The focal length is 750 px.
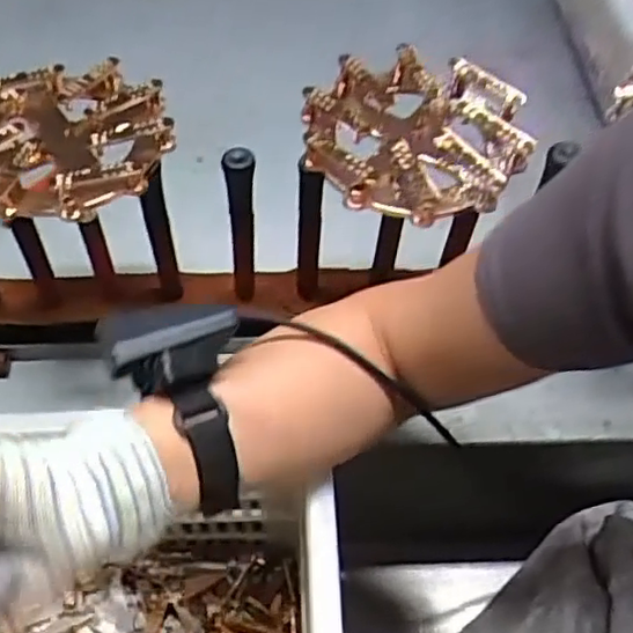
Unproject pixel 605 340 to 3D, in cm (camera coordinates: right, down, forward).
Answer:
(12.9, 1.1, 34.1)

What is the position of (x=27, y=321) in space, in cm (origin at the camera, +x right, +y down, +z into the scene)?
(-22.8, 0.4, 58.2)

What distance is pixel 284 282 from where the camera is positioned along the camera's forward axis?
1.998ft

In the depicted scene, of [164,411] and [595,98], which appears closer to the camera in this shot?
[164,411]

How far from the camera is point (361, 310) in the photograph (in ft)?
1.435

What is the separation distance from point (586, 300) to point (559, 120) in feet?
1.559

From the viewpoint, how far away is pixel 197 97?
1028mm

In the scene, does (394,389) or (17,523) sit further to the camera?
(394,389)

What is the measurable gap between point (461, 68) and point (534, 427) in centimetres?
25.9

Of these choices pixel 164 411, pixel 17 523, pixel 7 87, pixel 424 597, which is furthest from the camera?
pixel 424 597

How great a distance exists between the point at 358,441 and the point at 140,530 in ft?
0.441

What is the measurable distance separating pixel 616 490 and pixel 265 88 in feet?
2.300

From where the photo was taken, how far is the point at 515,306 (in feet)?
1.140

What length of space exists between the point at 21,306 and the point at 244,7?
0.536 m

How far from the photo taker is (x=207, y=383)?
38.6cm

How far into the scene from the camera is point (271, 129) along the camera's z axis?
1077 mm

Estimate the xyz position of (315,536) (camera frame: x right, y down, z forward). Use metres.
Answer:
(-0.001, 0.127, 0.430)

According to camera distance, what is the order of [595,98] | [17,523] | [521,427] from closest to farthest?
1. [17,523]
2. [521,427]
3. [595,98]

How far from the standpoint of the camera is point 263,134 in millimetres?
1077

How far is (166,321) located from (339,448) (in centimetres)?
22.8

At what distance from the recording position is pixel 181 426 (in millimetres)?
372

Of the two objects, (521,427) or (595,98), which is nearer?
(521,427)

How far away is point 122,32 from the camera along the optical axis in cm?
97.5
